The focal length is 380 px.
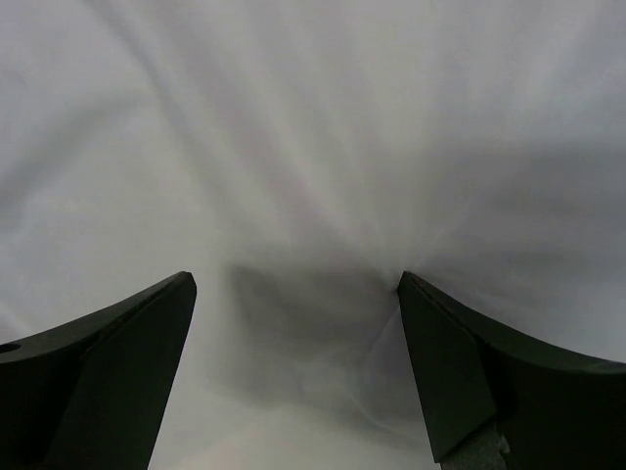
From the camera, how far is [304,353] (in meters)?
0.173

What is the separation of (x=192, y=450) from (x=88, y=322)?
0.511 ft

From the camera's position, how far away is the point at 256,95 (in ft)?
0.490

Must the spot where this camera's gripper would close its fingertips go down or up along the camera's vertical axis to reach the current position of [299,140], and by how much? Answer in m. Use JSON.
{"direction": "up", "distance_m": 0.055}

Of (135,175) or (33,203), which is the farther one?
(33,203)

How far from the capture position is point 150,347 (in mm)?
109

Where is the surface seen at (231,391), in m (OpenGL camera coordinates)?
(-0.041, -0.076, -0.192)

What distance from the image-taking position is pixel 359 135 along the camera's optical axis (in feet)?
0.463

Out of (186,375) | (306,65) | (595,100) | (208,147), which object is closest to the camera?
(595,100)

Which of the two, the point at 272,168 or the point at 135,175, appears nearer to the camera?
the point at 272,168

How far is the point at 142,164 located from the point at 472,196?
142 mm

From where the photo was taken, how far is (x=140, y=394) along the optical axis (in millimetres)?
104

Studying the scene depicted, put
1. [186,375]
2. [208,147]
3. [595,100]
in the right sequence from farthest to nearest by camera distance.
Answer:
[186,375] → [208,147] → [595,100]

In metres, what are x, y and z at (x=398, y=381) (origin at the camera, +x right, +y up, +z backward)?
(0.036, -0.059, -0.161)

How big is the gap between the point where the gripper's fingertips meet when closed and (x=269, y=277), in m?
0.023

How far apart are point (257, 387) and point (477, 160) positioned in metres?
0.141

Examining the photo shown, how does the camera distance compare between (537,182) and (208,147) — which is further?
(208,147)

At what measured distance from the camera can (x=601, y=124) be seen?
117 millimetres

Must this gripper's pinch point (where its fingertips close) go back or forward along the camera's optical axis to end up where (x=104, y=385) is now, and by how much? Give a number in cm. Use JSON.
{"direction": "back", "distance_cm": 6.3}

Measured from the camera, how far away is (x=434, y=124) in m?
0.132

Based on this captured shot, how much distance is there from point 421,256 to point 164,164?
0.117 metres

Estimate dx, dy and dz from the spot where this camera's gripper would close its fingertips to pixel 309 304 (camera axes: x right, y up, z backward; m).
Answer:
(0.005, -0.011, -0.016)

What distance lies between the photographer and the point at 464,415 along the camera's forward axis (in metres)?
0.090

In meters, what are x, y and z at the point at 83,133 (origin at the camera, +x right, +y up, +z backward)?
(-0.110, 0.051, -0.181)

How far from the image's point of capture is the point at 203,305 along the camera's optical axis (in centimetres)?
18.4

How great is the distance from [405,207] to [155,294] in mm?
91

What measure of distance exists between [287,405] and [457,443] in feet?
0.348
